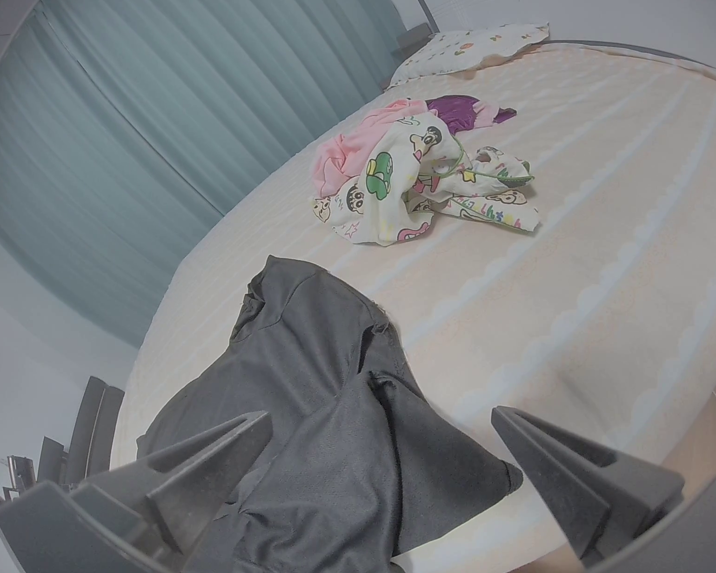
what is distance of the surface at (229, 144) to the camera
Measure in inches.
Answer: ~49.7 inches
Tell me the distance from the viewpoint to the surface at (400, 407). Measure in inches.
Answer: ~6.0 inches
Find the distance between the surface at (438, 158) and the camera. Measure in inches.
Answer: ~8.4 inches
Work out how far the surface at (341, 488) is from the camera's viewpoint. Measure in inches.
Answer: ~5.3 inches
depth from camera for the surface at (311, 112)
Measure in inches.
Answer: ~51.3 inches
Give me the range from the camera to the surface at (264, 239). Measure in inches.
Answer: ~21.6 inches
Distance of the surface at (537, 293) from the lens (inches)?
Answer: ~6.1 inches
